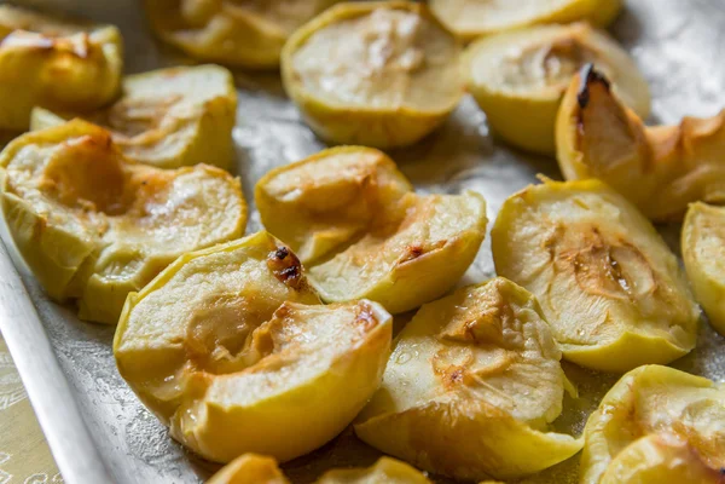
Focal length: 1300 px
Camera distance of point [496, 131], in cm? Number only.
48
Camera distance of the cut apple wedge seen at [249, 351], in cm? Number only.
34
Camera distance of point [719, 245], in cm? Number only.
41
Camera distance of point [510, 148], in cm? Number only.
48
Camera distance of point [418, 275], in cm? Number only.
38
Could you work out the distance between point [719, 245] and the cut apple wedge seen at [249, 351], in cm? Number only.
16
